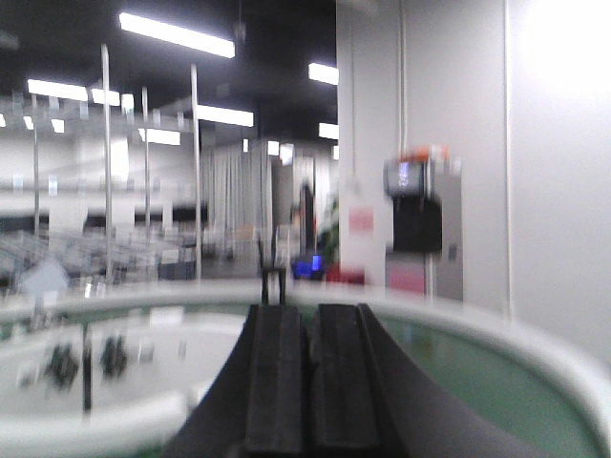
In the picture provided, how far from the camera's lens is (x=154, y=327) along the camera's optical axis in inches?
45.22

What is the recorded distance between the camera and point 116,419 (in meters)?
0.65

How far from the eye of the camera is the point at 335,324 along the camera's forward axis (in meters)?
0.10

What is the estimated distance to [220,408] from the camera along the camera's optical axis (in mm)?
79

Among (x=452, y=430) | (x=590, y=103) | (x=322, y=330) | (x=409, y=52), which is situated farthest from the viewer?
(x=409, y=52)

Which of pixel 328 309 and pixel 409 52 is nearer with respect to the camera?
pixel 328 309

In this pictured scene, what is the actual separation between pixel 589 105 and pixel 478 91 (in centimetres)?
68.6

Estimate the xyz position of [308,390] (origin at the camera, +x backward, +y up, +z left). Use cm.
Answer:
(-8.5, -3.1, -0.1)

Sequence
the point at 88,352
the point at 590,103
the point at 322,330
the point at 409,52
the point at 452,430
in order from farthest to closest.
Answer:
the point at 409,52, the point at 590,103, the point at 88,352, the point at 322,330, the point at 452,430

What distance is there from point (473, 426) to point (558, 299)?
10.479 feet

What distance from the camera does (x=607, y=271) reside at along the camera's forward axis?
2669mm

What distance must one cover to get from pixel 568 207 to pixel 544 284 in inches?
19.39

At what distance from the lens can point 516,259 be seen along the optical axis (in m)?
3.03

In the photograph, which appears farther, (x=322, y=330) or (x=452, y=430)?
(x=322, y=330)

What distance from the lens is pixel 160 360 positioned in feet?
3.75

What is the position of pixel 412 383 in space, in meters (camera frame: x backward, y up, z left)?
(-0.085, -0.030, -0.020)

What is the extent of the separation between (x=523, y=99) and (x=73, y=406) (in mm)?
2924

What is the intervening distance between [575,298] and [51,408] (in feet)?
9.11

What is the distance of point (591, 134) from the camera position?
2705 millimetres

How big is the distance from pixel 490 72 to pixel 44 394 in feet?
10.03

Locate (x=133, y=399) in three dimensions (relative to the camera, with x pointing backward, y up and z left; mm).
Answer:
(-1127, -433, 405)

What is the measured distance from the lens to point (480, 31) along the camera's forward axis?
3149mm

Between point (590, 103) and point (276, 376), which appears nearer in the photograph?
point (276, 376)
